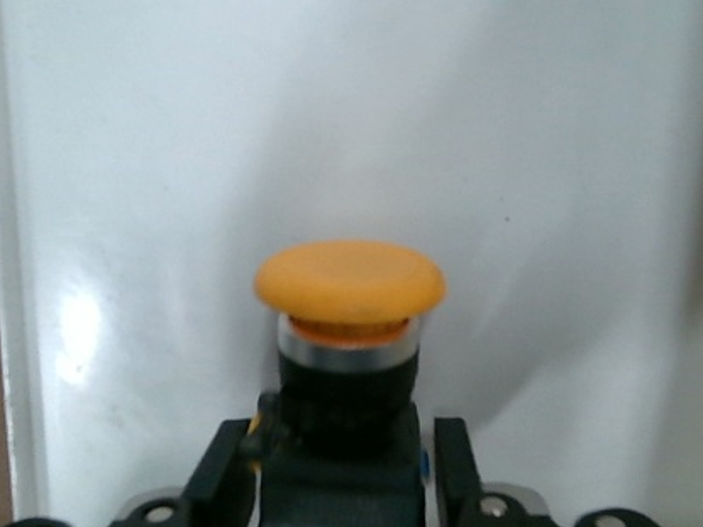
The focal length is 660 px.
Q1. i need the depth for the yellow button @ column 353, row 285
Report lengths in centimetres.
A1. 13.2 cm

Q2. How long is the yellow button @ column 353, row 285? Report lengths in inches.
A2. 1.5 in

